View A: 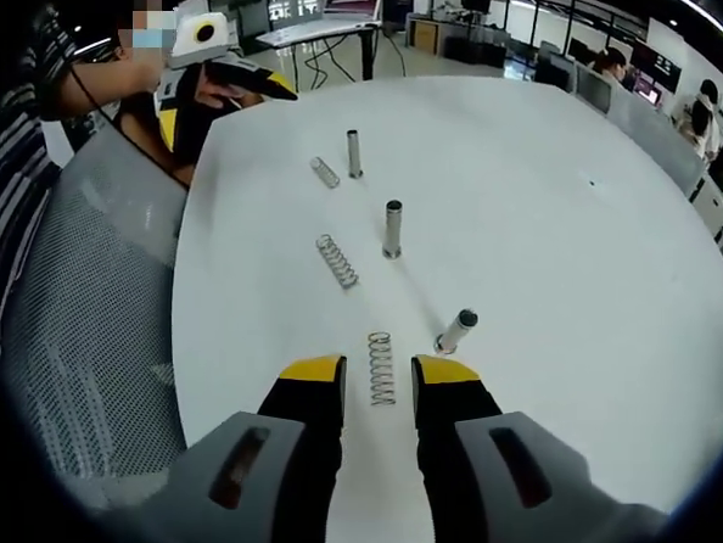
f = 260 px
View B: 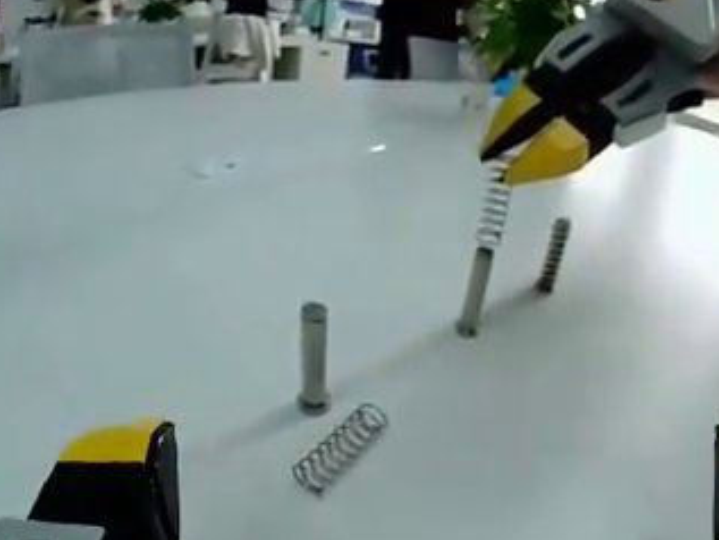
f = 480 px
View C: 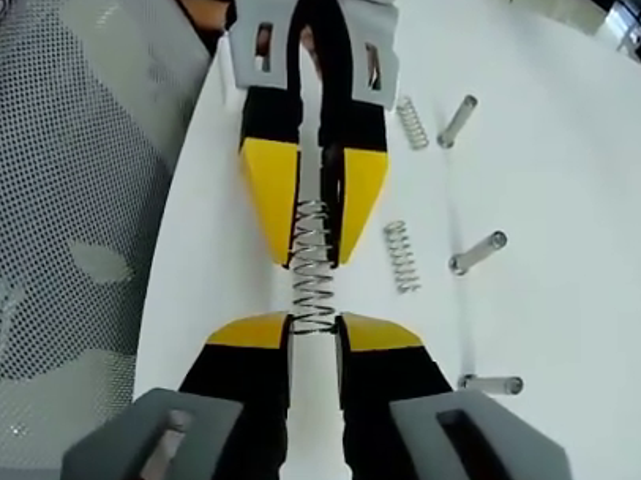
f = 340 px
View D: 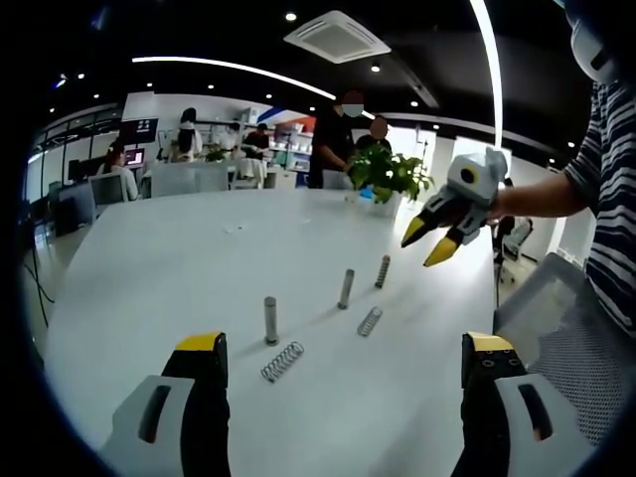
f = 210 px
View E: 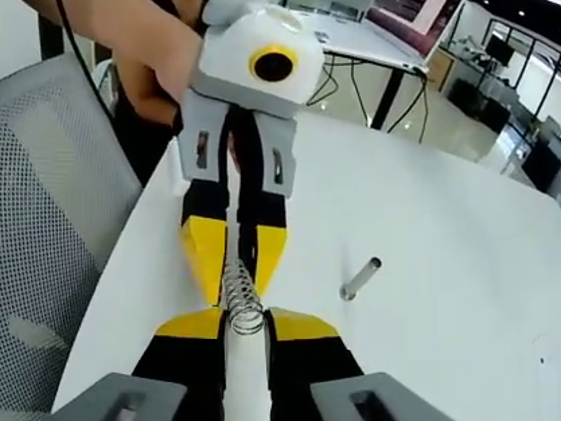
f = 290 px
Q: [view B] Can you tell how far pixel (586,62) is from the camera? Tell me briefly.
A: The camera sees pixel (586,62) at a depth of 230 millimetres.
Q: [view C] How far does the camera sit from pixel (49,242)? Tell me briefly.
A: From the lens, pixel (49,242) is about 160 millimetres away.
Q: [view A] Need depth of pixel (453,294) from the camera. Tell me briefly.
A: In camera coordinates, pixel (453,294) has a depth of 195 millimetres.
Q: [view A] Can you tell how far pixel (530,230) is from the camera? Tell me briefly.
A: The image puts pixel (530,230) at a depth of 228 millimetres.
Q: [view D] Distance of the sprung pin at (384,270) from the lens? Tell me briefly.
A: The sprung pin at (384,270) sits 335 millimetres from the camera.
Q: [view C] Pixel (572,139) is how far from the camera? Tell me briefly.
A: The camera sees pixel (572,139) at a depth of 321 millimetres.
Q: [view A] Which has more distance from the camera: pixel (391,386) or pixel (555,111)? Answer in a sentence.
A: Of the pair pixel (555,111) and pixel (391,386), the one farther out is pixel (555,111).
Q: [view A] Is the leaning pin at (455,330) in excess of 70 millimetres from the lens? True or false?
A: True.
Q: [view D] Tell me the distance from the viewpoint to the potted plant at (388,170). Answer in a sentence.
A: The estimated depth of the potted plant at (388,170) from the camera is 816 millimetres.
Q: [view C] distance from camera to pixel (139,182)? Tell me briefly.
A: Along the camera's viewing axis, pixel (139,182) is 229 millimetres out.
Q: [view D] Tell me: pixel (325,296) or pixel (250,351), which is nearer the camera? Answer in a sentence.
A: The nearer to the camera, of pixel (325,296) and pixel (250,351), is pixel (250,351).
